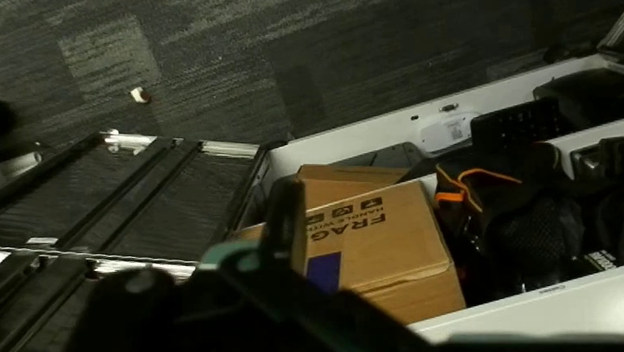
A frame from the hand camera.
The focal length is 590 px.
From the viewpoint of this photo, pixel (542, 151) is 93 cm away.
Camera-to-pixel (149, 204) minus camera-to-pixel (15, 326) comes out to 39 cm.
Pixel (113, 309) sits 10 cm from the camera.
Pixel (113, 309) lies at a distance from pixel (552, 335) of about 58 cm.
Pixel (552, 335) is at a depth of 59 cm.
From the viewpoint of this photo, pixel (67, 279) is 79 cm away.
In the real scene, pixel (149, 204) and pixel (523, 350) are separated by 103 cm, point to point.
